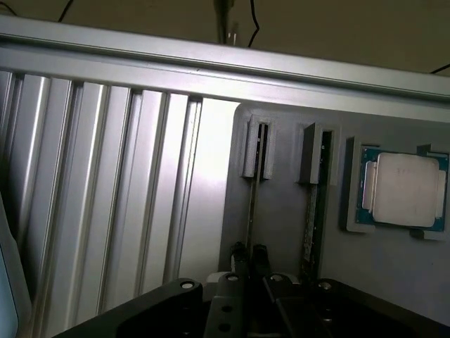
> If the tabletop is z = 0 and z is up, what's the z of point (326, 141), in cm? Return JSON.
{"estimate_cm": 2.8}
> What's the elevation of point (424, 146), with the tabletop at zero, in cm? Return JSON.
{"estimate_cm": 1.6}
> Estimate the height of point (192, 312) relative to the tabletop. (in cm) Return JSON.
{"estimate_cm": 8.2}
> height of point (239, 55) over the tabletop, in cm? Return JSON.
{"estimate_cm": 0.0}
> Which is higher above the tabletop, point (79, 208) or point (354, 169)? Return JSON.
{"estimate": "point (354, 169)"}
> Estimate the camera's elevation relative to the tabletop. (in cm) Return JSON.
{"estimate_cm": 18.2}
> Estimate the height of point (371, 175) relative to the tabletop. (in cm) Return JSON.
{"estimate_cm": 2.2}
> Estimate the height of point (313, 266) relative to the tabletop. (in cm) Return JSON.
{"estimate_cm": 2.7}
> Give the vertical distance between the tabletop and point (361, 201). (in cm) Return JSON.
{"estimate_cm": 2.0}
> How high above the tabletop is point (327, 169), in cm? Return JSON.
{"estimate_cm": 3.3}
